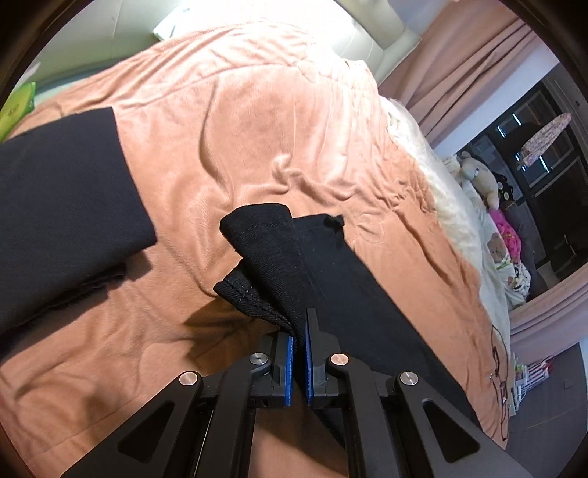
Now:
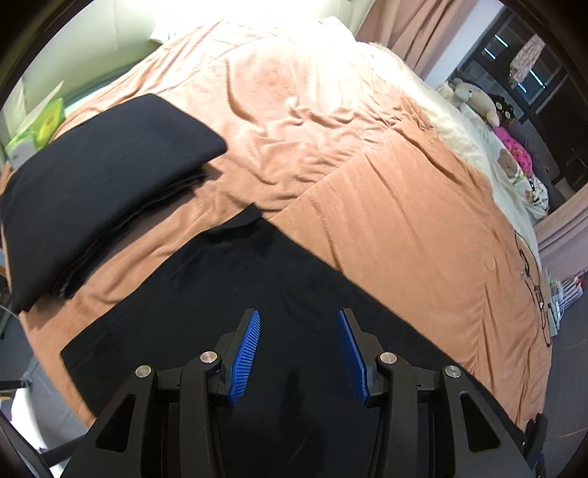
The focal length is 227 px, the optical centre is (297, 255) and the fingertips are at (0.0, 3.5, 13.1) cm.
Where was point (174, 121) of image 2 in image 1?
[103, 173]
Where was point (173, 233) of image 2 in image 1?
[79, 349]
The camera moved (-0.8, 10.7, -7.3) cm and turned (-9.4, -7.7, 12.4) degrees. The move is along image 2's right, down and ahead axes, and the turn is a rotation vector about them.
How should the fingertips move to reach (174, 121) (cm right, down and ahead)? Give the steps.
Same point in image 1: (103, 173)
Lens distortion: too large to triangulate
Estimated depth ≈ 21.1 cm
Right of the camera ≈ -15.0 cm
Down from the camera ≈ -16.3 cm
From the fingertips = (right, down, depth) - fingertips = (-15.0, -16.3, 21.1) - (0.0, 3.5, 13.1) = (-15.0, -19.8, 8.0) cm
Between the fingers? no
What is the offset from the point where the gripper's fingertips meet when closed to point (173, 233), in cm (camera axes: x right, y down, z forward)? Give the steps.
Same point in image 1: (79, 349)
Lens distortion: too large to triangulate
Estimated depth ≈ 20.3 cm
Right of the camera ≈ -12.4 cm
Down from the camera ≈ -2.2 cm
From the fingertips = (right, down, depth) - fingertips = (-12.4, -2.2, 20.3) - (0.0, 3.5, 13.1) = (-12.4, -5.7, 7.2) cm
Between the fingers? no
